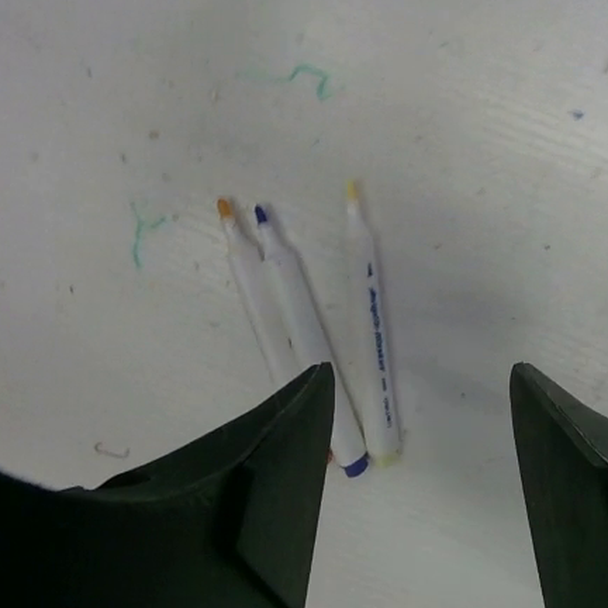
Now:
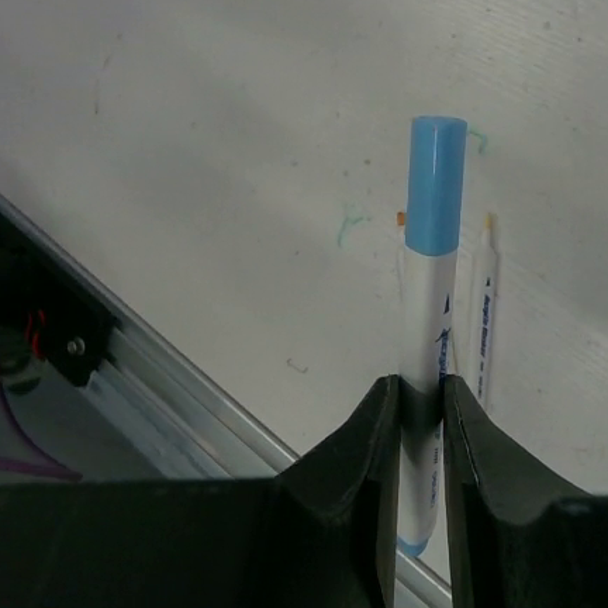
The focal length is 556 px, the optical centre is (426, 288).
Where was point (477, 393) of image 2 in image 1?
[383, 419]
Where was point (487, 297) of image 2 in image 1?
[372, 291]
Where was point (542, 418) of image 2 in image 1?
[473, 428]
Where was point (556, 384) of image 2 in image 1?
[483, 382]
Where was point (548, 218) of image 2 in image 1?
[431, 170]
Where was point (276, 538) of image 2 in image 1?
on the gripper
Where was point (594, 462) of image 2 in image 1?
hidden
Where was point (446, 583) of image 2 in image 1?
out of view
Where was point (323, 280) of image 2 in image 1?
[123, 320]
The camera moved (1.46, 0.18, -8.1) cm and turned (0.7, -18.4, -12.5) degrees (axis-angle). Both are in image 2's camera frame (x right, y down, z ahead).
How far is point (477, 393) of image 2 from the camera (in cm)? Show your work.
Same point in image 1: (383, 419)
Lens distortion: small
Without the rotation = (383, 419) rotated by (-0.7, 18.4, 12.5) degrees = (534, 436)
Shift in x = 534 - 477 = 57 px
Pixels from centre = 534 - 426 = 108 px
Depth = (focal length · move right - pixels from centre · move ahead) / shift = (556 · 1.46 - 108 · (-8.1)) / 57 = (811.76 - (-874.8)) / 57 = 1686.56 / 57 = 29.6 cm
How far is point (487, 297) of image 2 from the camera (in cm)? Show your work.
Same point in image 1: (372, 291)
Lens distortion: small
Without the rotation = (372, 291) rotated by (-0.7, 18.4, 12.5) degrees = (551, 306)
Shift in x = 551 - 487 = 64 px
Pixels from centre = 551 - 426 = 125 px
Depth = (focal length · move right - pixels from centre · move ahead) / shift = (556 · 1.46 - 125 · (-8.1)) / 64 = (811.76 - (-1012.5)) / 64 = 1824.26 / 64 = 28.5 cm
